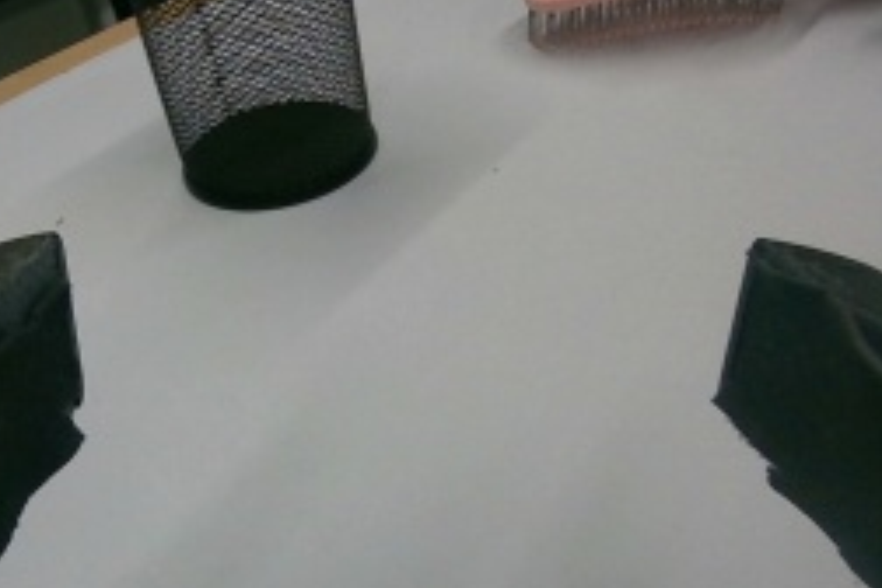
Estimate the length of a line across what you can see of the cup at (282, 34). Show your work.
Actual size ~ 7.4 cm
Edge pixels: (156, 76), (352, 11)
Size in the image = sqrt((352 - 156)**2 + (76 - 11)**2) = 206 px
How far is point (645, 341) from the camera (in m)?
0.213
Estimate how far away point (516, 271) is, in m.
0.244
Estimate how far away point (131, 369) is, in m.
0.236
